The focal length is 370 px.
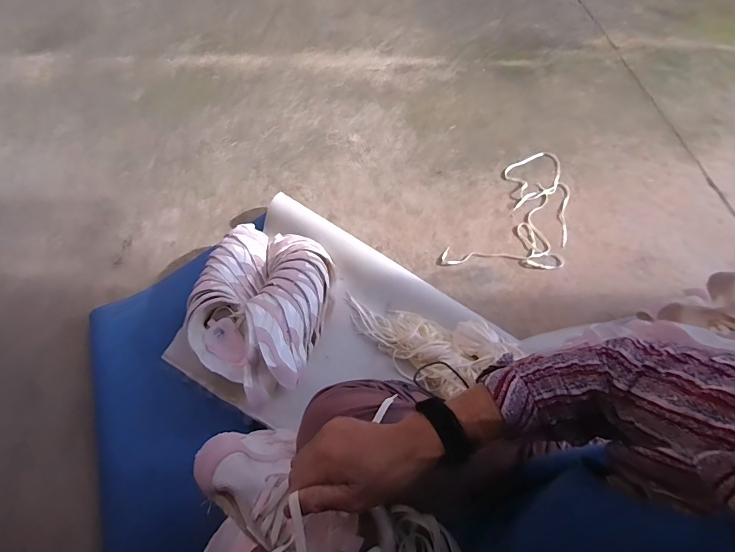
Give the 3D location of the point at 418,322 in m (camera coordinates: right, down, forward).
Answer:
(0.125, 0.114, 0.907)

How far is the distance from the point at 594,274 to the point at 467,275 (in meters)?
0.372

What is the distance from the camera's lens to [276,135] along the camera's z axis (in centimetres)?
138.9

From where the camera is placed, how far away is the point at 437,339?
2.871ft

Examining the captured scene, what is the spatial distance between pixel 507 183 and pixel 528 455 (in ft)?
3.294

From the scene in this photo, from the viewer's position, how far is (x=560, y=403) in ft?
1.031

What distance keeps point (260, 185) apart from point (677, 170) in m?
1.405

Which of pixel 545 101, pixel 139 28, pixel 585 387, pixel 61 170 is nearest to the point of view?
pixel 585 387

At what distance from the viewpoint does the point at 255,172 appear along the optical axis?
4.179 ft

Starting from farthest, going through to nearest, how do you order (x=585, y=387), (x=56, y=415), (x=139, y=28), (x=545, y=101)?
1. (x=139, y=28)
2. (x=545, y=101)
3. (x=56, y=415)
4. (x=585, y=387)

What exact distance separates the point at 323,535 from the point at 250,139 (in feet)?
4.369

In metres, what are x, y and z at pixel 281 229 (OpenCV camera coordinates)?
(-0.238, -0.128, 1.032)

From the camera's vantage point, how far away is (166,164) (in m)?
1.332

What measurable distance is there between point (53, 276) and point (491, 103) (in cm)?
161.4

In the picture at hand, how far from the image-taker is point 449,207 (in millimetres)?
1182

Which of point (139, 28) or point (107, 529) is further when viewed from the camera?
point (139, 28)

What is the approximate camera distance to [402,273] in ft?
3.235

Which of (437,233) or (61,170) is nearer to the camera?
(437,233)

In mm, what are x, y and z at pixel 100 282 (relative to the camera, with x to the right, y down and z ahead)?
(-750, 19, 1047)

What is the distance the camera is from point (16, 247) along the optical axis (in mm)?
1093

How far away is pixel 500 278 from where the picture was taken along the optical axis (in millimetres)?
1027

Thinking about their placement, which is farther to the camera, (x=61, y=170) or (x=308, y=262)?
(x=61, y=170)

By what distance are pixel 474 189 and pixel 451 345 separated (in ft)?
1.977
